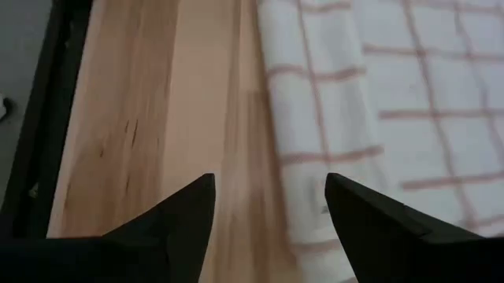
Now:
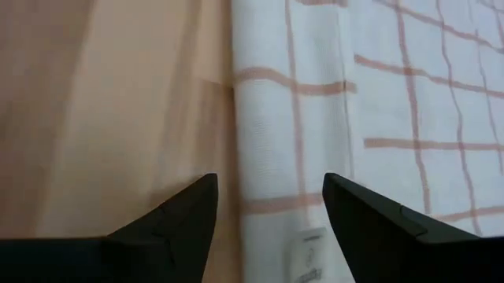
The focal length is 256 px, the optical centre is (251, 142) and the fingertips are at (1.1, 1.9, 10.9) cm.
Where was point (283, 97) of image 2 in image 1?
[304, 85]
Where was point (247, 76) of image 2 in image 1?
[274, 73]
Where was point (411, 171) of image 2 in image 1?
[429, 137]
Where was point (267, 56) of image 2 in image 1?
[287, 56]
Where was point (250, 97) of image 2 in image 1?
[277, 88]
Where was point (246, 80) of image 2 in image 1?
[274, 76]
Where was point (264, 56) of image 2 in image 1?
[285, 56]
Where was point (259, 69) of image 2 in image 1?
[282, 67]
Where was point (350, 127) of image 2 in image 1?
[363, 104]
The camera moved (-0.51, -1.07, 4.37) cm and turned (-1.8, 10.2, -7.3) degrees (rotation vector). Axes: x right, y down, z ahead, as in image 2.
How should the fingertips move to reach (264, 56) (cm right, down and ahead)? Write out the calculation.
Same point in image 1: (285, 56)
Lens distortion: too large to triangulate
Depth ≈ 12.6 cm
Right of the camera = (x - centre x) × depth / focal length = (264 - 251) × 12.6 / 256 = 0.6 cm
Down from the camera = (y - centre y) × depth / focal length = (56 - 142) × 12.6 / 256 = -4.2 cm
Offset = (right, down, depth) - fingertips = (0.6, -4.2, 12.6) - (1.1, 1.9, 10.9) = (-0.5, -6.1, 1.7) cm
Between the fingers? no
